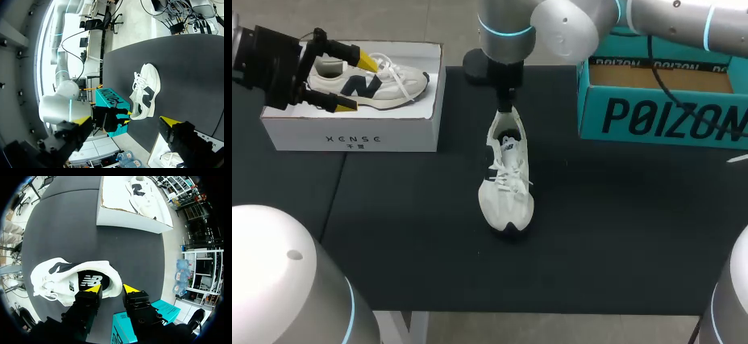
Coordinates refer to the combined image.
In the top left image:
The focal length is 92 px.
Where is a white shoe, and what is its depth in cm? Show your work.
Pixel: (146, 93)
Edges: (139, 119), (150, 63)
Apparent span = √((150 − 139)² + (119 − 63)²) = 57 px
Physical span ≈ 27.9 cm
Distance = focal length × physical span ÷ apparent span = 92 × 27.9 ÷ 57 = 45.0 cm
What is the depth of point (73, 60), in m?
2.76
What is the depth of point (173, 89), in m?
0.36
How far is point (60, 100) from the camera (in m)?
0.25
